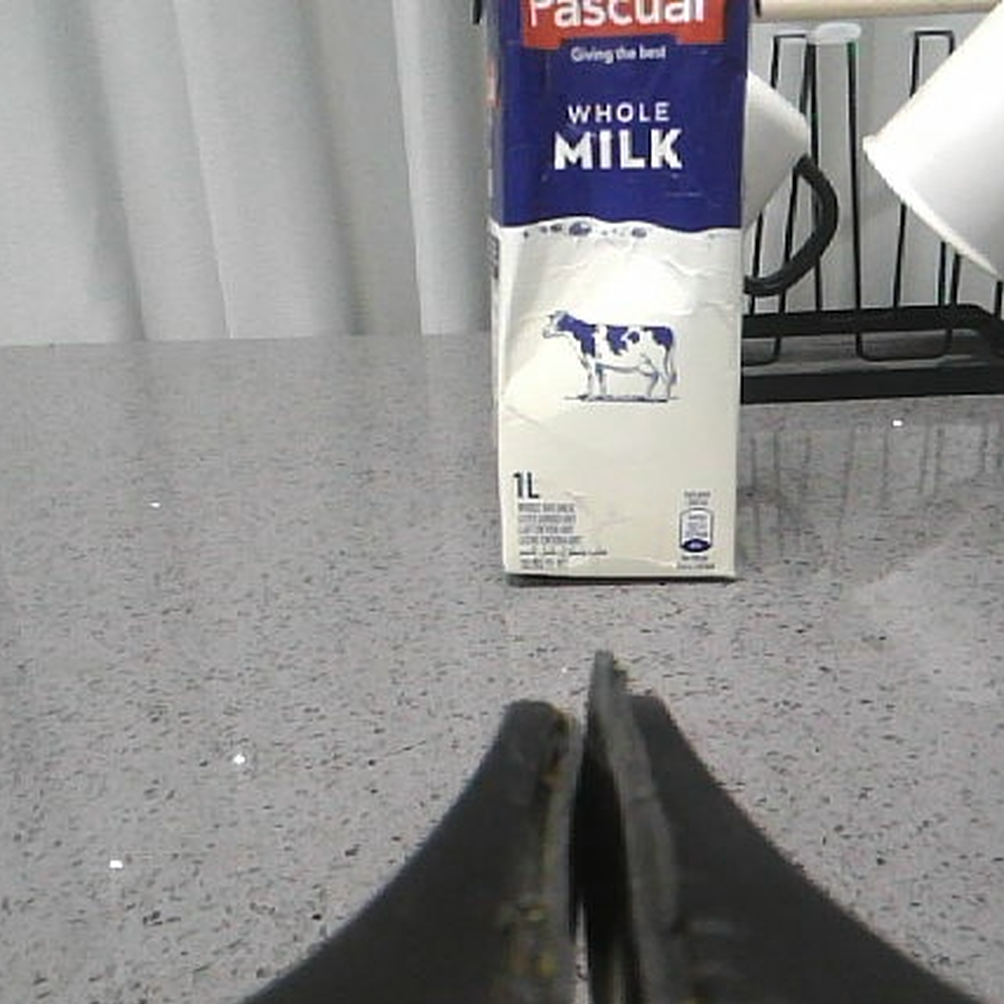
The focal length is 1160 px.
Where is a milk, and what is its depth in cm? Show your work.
Pixel: (614, 95)
Edge pixels: (492, 289), (739, 289)
Span in pixels = 739 − 492 = 247 px
True span ≈ 7.1 cm
Distance from the camera = focal length × true span ÷ span in pixels = 1160 × 7.1 ÷ 247 = 33.3 cm
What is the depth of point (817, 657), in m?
0.33
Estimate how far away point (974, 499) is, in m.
0.43
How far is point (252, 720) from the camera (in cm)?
30.5
